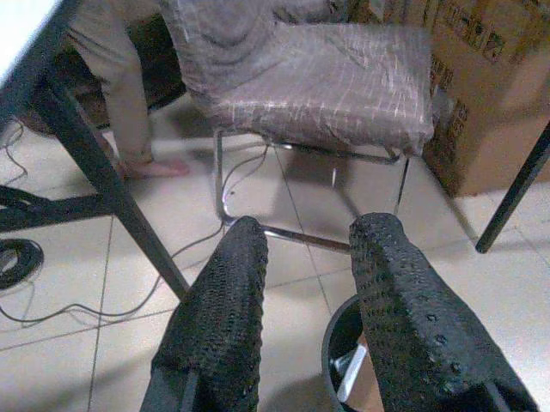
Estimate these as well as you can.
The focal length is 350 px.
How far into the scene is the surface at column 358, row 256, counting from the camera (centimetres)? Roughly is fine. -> roughly 9 centimetres
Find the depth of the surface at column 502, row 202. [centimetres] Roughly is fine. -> roughly 75 centimetres
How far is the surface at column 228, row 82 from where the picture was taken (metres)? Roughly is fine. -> roughly 0.66 metres
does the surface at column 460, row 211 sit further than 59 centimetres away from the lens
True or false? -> true
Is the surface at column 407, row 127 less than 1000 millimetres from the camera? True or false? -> true
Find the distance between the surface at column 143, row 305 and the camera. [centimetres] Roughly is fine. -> roughly 84 centimetres
